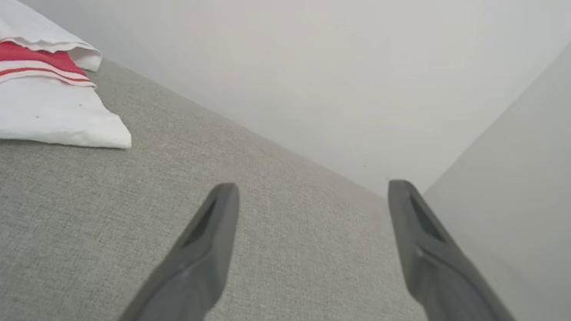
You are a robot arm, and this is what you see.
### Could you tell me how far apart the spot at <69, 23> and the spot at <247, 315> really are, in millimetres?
582

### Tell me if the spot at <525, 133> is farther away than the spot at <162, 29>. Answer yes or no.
yes

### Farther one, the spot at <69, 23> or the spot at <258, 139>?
spot at <69, 23>

